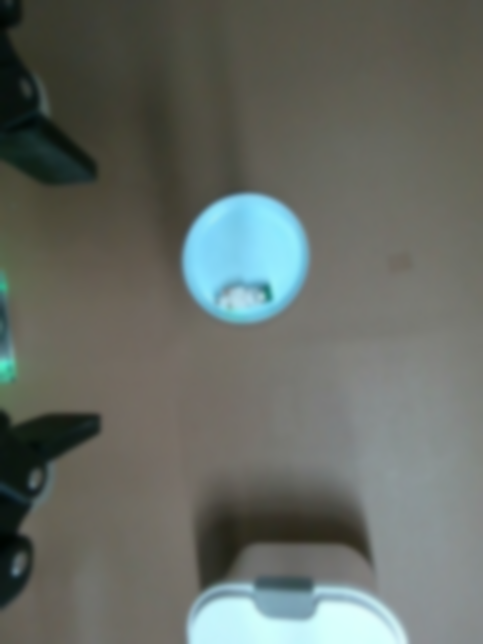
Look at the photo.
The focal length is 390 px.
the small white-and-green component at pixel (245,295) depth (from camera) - 54 cm
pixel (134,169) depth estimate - 62 cm
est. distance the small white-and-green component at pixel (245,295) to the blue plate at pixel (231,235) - 10 cm
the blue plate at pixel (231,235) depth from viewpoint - 58 cm
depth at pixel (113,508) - 63 cm
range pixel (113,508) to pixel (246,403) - 29 cm
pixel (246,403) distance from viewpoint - 58 cm
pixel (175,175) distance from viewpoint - 60 cm
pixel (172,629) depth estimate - 60 cm
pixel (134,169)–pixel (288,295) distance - 32 cm
